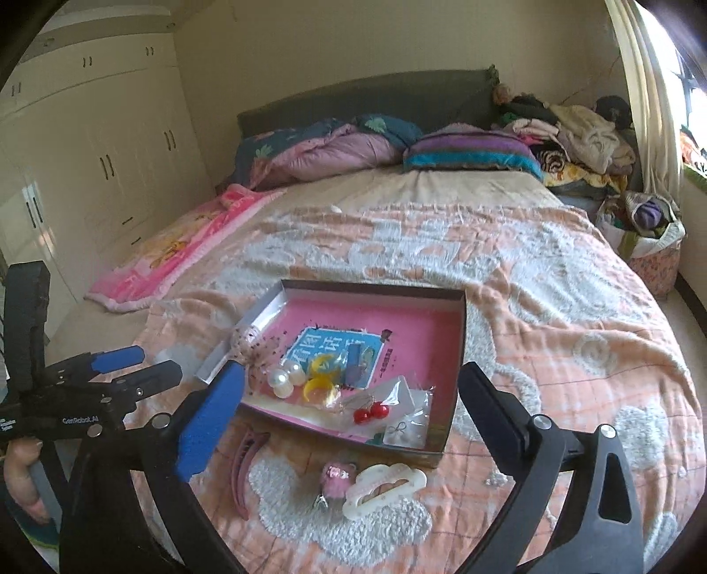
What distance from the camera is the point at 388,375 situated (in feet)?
0.98

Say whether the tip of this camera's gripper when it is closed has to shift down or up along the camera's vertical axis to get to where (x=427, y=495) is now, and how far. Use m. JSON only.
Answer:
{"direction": "down", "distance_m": 0.146}

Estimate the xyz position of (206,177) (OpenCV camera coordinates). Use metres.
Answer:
(-1.609, -1.256, 2.523)

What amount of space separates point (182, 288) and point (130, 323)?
17.9 cm

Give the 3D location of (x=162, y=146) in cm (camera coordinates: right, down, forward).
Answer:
(-184.1, -139.8, 188.9)

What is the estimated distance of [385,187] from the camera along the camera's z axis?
0.94m

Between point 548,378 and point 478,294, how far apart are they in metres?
0.17

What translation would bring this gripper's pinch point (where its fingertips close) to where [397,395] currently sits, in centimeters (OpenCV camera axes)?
(4.2, 6.2, 10.8)

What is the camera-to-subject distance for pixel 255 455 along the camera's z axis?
0.788 feet

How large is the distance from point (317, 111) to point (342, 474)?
2.25 metres

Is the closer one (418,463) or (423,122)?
(418,463)

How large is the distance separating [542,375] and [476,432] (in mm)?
105

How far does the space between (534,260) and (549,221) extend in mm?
206

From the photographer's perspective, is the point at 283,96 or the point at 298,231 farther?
the point at 283,96

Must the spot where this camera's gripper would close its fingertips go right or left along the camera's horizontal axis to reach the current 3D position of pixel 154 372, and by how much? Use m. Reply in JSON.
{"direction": "left", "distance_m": 0.128}

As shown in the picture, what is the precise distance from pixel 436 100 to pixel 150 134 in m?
2.52

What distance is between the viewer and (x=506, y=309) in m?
0.33

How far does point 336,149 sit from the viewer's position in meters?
1.23

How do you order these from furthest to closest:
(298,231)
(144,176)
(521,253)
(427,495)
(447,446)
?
(144,176) > (298,231) > (521,253) > (447,446) > (427,495)

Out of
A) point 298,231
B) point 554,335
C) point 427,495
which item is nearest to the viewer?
point 427,495

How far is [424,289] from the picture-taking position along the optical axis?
368mm

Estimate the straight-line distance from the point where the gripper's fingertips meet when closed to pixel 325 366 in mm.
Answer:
192

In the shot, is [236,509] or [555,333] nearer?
[236,509]

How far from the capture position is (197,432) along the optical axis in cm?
7.1

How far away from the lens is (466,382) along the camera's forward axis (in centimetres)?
10.3

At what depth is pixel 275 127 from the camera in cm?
192.9

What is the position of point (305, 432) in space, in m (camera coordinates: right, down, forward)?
(-0.045, 0.142, 0.242)
